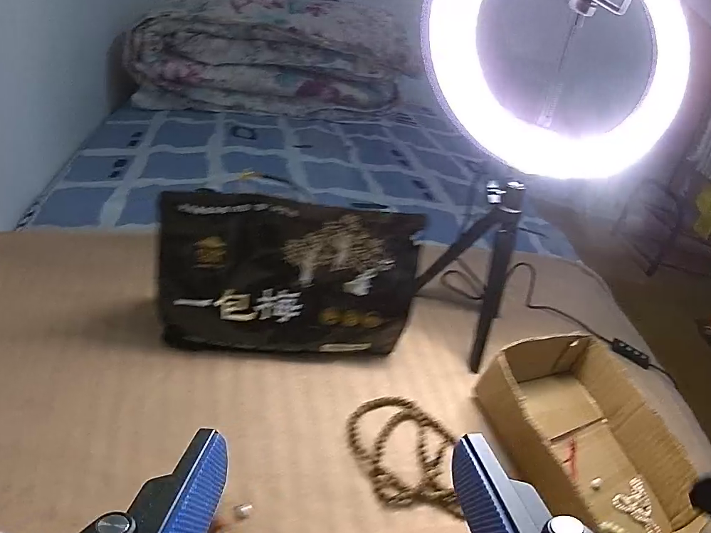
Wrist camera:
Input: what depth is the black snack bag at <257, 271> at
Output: ~38.0 centimetres.
